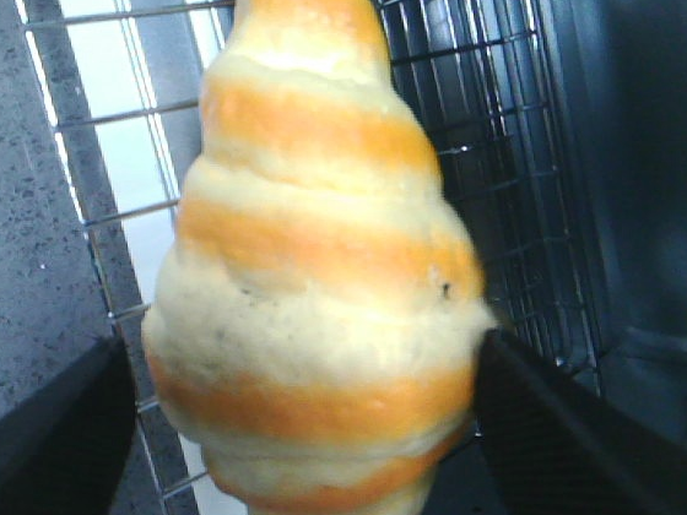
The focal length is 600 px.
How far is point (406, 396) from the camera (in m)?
0.10
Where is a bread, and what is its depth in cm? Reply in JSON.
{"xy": [317, 318], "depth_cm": 10.5}
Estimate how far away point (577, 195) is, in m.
0.30
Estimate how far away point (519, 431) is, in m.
0.10
